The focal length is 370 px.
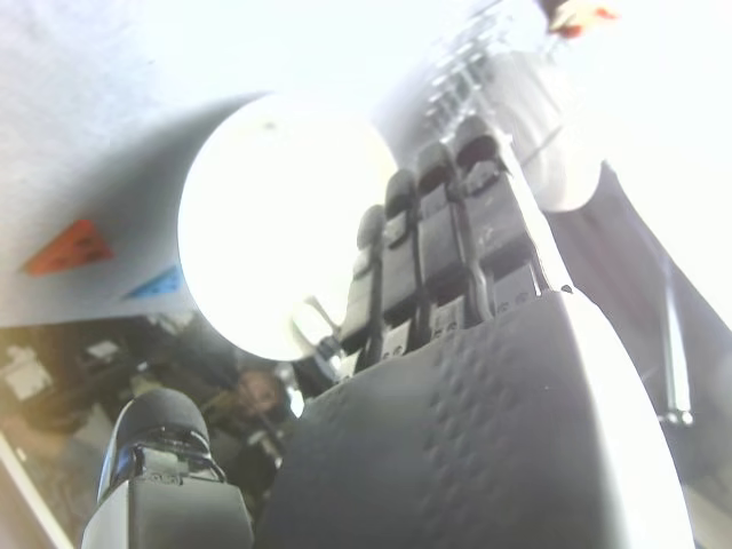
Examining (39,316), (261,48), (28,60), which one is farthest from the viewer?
(39,316)

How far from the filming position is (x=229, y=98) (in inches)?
8.77

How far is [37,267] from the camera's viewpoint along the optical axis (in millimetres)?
233

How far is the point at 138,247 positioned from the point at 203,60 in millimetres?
178

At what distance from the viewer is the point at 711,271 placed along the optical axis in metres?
0.49

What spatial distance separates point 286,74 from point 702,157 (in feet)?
1.52

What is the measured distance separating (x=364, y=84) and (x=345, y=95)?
0.70 inches

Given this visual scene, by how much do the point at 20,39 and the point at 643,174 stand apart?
583 millimetres

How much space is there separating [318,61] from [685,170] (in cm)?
44.7

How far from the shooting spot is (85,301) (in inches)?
12.67

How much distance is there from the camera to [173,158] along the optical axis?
0.24 metres

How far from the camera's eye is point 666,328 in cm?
60.8

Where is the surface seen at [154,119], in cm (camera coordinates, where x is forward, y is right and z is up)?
(20.2, -12.8, 9.3)

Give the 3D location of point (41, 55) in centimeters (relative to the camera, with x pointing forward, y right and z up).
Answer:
(13.8, -13.3, 9.0)

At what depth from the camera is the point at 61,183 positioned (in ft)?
0.65

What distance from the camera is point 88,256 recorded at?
0.848 ft

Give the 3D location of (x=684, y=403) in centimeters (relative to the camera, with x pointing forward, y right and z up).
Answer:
(53.2, 41.9, -15.9)

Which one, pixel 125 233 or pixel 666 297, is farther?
pixel 666 297

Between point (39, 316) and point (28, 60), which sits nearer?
point (28, 60)

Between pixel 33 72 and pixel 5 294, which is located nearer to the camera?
pixel 33 72

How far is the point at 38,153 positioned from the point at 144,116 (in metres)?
0.05

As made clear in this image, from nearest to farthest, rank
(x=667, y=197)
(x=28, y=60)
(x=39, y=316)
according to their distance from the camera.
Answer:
1. (x=28, y=60)
2. (x=39, y=316)
3. (x=667, y=197)

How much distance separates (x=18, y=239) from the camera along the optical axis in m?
0.21
